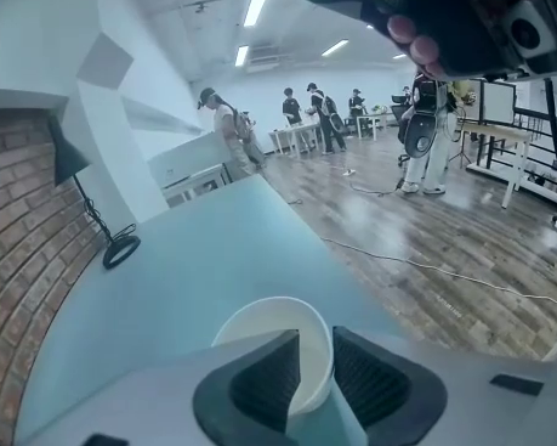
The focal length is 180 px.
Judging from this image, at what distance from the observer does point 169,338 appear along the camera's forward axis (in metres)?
0.213

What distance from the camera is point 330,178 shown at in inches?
110.48

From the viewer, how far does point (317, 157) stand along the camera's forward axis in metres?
4.155

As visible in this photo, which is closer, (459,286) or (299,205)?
(459,286)

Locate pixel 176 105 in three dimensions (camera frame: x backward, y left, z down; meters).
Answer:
(-2.557, 1.651, -1.841)

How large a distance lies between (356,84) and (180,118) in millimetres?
4952

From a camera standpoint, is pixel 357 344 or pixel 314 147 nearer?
pixel 357 344

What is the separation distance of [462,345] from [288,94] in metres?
5.646

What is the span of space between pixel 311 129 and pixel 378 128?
2184mm

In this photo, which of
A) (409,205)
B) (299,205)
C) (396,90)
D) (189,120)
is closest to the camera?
(409,205)

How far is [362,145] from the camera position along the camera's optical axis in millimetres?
4153

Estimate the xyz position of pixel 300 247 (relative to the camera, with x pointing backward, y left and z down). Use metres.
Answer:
(-0.303, -0.036, 0.041)

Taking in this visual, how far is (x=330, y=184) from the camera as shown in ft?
8.566

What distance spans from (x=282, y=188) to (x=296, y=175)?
0.579m

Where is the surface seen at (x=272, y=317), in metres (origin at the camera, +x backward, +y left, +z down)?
(-0.125, 0.006, 0.069)

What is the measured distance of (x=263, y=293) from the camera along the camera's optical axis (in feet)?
0.785

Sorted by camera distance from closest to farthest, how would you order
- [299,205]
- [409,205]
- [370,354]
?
[370,354] → [409,205] → [299,205]

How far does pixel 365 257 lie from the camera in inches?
49.85

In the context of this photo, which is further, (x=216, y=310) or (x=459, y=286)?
(x=459, y=286)

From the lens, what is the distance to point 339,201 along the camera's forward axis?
2.110 m

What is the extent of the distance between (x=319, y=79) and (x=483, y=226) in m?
5.454

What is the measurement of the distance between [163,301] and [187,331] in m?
0.098

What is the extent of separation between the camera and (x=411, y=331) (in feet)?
2.335
